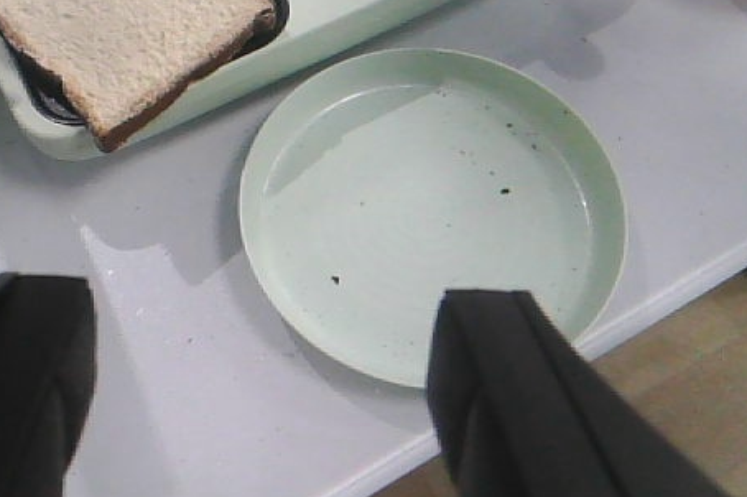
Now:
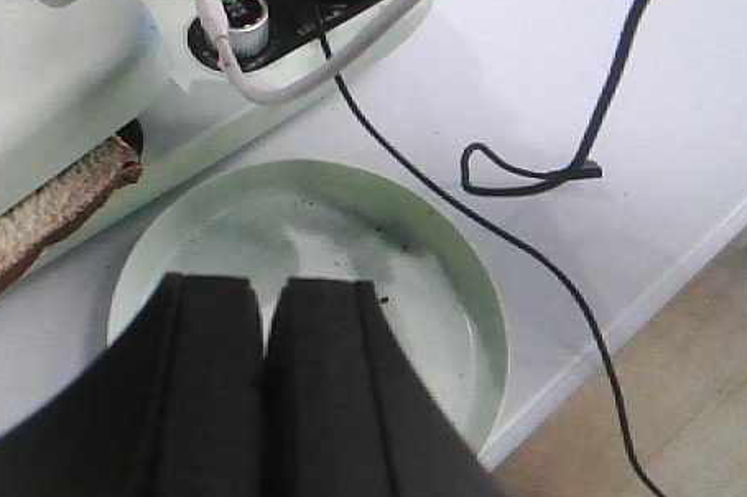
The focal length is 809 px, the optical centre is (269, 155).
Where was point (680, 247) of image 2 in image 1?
out of view
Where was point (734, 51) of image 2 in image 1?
out of view
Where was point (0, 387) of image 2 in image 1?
[145, 221]
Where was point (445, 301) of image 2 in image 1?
[567, 199]
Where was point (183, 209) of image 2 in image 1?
[320, 86]
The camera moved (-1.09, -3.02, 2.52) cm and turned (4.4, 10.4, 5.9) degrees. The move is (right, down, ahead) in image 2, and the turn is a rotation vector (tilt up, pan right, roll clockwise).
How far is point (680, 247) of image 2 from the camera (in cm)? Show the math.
Match in image 1: out of view, so can't triangulate
Depth ≈ 43.8 cm
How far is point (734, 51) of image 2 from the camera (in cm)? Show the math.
Match in image 1: out of view, so can't triangulate
Depth ≈ 52.0 cm
